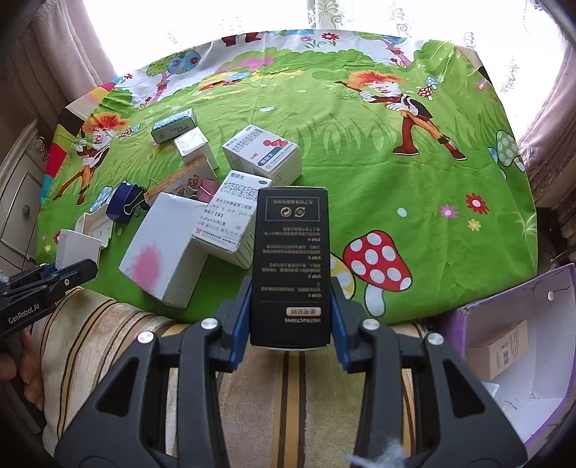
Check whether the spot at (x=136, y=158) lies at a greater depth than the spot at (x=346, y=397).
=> Yes.
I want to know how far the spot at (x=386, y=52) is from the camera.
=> That's 14.8 inches.
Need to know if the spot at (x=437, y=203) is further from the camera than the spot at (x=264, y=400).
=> Yes.
